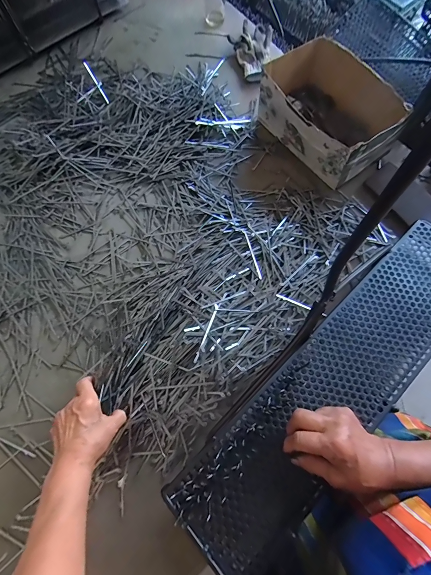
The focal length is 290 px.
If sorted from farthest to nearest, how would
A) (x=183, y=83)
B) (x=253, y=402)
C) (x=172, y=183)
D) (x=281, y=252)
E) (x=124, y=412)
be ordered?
(x=183, y=83)
(x=172, y=183)
(x=281, y=252)
(x=124, y=412)
(x=253, y=402)

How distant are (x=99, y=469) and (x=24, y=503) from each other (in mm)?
128

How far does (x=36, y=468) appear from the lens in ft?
1.511

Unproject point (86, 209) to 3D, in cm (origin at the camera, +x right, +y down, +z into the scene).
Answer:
(-28.2, -17.0, 62.4)

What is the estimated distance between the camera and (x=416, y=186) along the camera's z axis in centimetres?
58.6

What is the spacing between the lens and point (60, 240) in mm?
596

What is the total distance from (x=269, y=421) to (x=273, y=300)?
0.690 feet

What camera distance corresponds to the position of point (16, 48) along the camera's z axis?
0.723m

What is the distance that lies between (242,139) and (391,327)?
1.750 ft

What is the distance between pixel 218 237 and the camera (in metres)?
0.590

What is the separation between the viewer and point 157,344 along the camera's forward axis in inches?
19.92

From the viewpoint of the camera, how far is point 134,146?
2.191ft

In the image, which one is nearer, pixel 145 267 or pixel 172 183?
pixel 145 267

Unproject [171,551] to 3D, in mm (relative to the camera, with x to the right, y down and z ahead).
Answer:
(-65, 390, 424)

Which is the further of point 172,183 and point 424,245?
point 172,183

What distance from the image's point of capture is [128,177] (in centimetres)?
65.3

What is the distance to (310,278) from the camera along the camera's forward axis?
552 mm

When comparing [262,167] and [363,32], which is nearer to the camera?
[262,167]

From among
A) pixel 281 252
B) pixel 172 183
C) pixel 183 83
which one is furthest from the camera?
pixel 183 83

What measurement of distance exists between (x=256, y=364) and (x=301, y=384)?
9.7cm

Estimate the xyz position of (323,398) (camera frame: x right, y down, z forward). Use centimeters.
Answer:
(15.4, 15.8, 40.6)

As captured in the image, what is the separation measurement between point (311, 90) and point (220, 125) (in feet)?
0.797

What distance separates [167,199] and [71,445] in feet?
1.582
